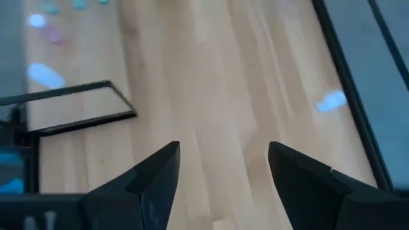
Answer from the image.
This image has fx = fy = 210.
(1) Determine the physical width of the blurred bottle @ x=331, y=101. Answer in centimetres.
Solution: 3.9 centimetres
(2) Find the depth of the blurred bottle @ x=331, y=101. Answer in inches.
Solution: 20.0 inches
